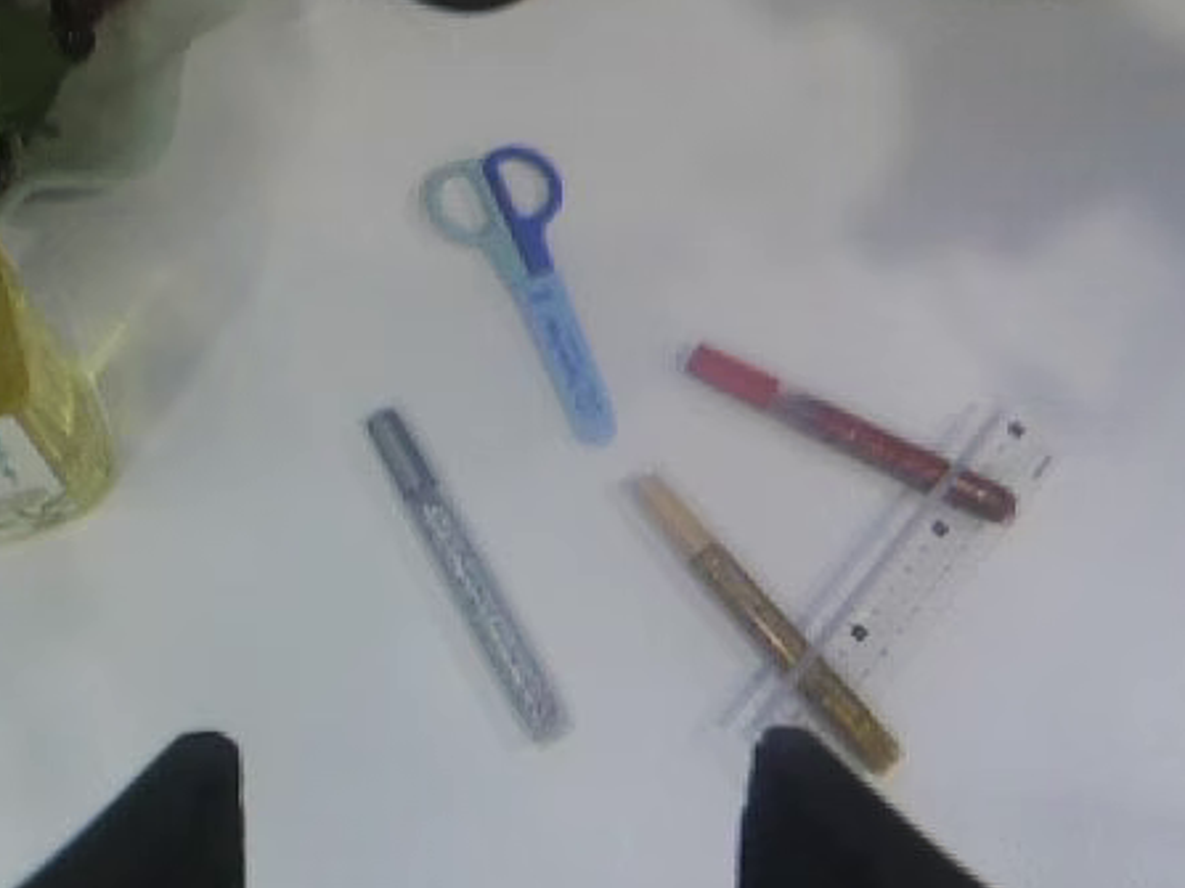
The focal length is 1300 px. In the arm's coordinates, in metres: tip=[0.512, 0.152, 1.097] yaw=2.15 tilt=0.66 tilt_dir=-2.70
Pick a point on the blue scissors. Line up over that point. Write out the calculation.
Blue scissors: pixel (507, 234)
Where the gripper would land: (376, 849)
Offset right in the image ≈ 0.041 m
Offset up in the image ≈ 0.223 m
Image right, in the arm's axes = (cos(yaw), sin(yaw)) = (cos(2.15), sin(2.15)) = (-0.547, 0.837)
Image up, in the arm's axes = (-sin(yaw), cos(yaw)) = (-0.837, -0.547)
Move = offset right × image right + offset up × image up = 0.041 × (-0.547, 0.837) + 0.223 × (-0.837, -0.547) = (-0.209, -0.088) m
Goal = tip + move = (0.512, 0.152) + (-0.209, -0.088) = (0.303, 0.064) m
Distance to move = √((-0.209)² + (-0.088)²) = 0.227 m
Lined up already (within 0.02 m)? 0.227 ≥ 0.02, so no
